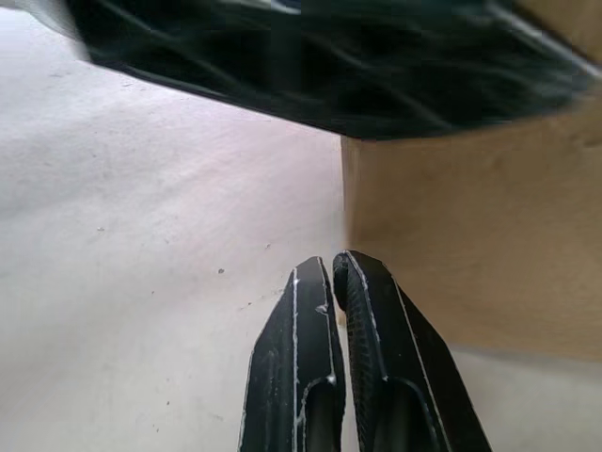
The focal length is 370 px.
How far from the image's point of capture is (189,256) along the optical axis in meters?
0.154

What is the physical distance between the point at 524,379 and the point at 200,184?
0.488ft

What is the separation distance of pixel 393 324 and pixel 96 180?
17.0cm

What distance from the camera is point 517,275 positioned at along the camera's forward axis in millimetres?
89

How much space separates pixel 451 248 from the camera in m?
0.086

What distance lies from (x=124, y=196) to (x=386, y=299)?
0.147m

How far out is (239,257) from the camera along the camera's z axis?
0.499 feet

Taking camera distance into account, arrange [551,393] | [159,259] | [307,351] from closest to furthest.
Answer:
1. [307,351]
2. [551,393]
3. [159,259]

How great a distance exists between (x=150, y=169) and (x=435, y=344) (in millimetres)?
163

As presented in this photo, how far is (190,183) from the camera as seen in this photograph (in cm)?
17.8

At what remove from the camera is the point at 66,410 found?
12.0 cm

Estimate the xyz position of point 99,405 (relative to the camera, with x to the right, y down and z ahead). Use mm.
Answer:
(-65, 59, 121)

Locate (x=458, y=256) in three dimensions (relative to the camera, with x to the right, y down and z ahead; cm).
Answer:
(3.8, 0.7, 8.7)

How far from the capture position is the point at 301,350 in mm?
63

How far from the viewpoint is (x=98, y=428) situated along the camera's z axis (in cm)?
11.7

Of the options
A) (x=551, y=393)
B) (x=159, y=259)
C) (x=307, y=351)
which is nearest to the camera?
(x=307, y=351)

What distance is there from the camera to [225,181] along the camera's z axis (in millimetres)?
177

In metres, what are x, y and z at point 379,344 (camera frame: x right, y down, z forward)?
(0.014, 0.020, 0.063)

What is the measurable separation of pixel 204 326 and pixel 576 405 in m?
0.122

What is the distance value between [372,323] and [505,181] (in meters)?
0.039

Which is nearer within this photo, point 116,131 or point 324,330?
point 324,330

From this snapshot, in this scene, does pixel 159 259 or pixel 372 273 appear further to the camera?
pixel 159 259

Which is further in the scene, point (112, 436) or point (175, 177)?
point (175, 177)
